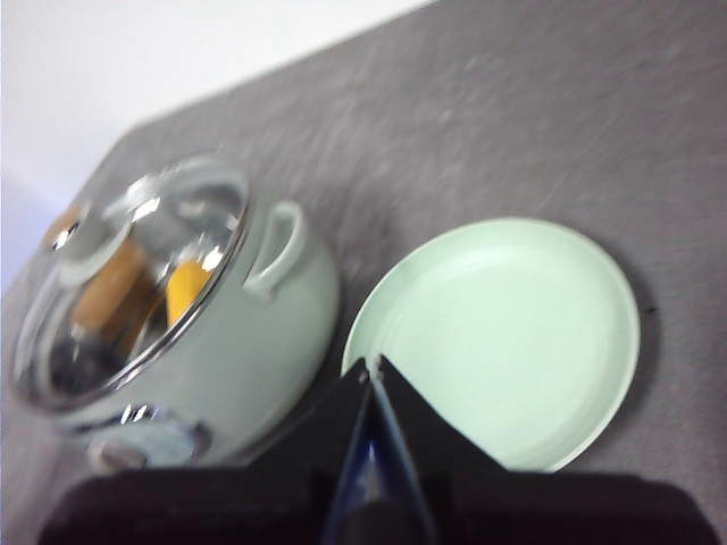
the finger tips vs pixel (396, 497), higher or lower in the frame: higher
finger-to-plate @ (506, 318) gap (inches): 9
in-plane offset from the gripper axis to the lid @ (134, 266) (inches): left by 9, down by 4
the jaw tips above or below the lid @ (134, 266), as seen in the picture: below
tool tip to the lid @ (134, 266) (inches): 17
